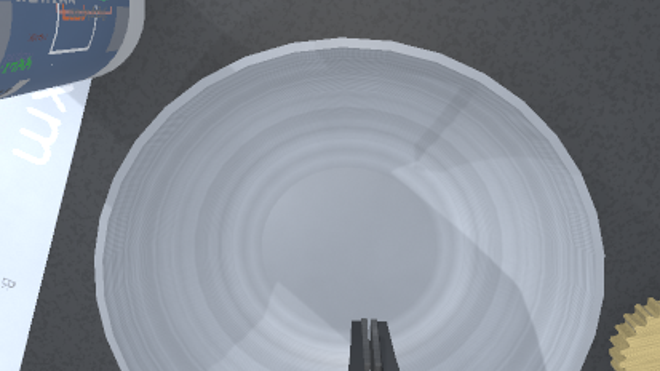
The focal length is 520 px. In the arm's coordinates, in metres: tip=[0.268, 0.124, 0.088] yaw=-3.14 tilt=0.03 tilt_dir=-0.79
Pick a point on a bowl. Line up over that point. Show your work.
Bowl: at (334, 237)
Going straight down, the gripper lands at: (362, 224)
Error right in the image ≈ -0.012 m
Error up in the image ≈ -0.006 m
Image right, in the arm's axes = (cos(yaw), sin(yaw)) = (cos(-3.14), sin(-3.14)) = (-1.000, -0.002)
Image up, in the arm's axes = (-sin(yaw), cos(yaw)) = (0.002, -1.000)
Move = error right × image right + error up × image up = -0.012 × (-1.000, -0.002) + (-0.006) × (0.002, -1.000) = (0.012, 0.006) m
Target = tip + move = (0.268, 0.124) + (0.012, 0.006) = (0.280, 0.130) m
Distance to move = √(0.012² + 0.006²) = 0.013 m
Lined up before moving (within 0.02 m)? 0.013 < 0.02, so yes
